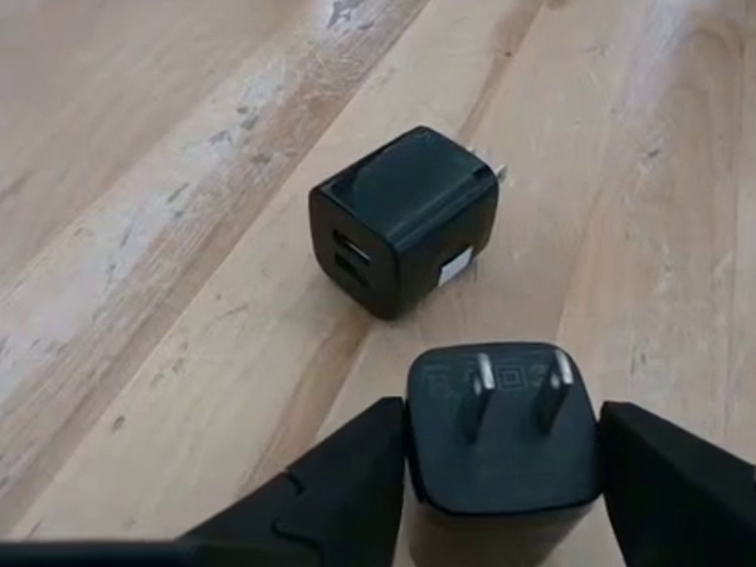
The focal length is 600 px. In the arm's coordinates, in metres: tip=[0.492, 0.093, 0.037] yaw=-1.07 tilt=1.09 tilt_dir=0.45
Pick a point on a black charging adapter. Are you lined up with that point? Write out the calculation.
Black charging adapter: at (503, 446)
Spot straight below the gripper: (495, 424)
Gap right in the picture ≈ -0.001 m
Gap up in the picture ≈ -0.010 m
Picture right, in the arm's axes = (cos(yaw), sin(yaw)) = (cos(-1.07), sin(-1.07)) = (0.480, -0.877)
Picture up, in the arm's axes = (-sin(yaw), cos(yaw)) = (0.877, 0.480)
Move = gap right × picture right + gap up × picture up = -0.001 × (0.480, -0.877) + (-0.010) × (0.877, 0.480) = (-0.009, -0.004) m
Target = tip + move = (0.492, 0.093) + (-0.009, -0.004) = (0.483, 0.089) m
Length of the move = √((-0.009)² + (-0.004)²) = 0.010 m
Lined up (within 0.02 m)? 0.010 < 0.02, so yes
